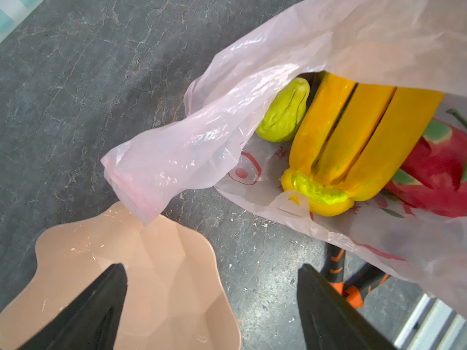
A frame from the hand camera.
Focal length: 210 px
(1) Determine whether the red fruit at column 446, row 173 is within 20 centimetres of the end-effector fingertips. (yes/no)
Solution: No
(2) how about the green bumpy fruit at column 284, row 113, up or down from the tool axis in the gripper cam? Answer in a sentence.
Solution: Per the wrist feed, pointing the jaws at the green bumpy fruit at column 284, row 113 needs a move up.
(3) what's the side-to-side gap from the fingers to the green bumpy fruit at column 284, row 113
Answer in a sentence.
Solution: To be in line with the green bumpy fruit at column 284, row 113, the fingertips should slide 9 centimetres to the right.
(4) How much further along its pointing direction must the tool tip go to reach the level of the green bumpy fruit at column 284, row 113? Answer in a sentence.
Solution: The axial distance from the jaws to the green bumpy fruit at column 284, row 113 is 18 centimetres.
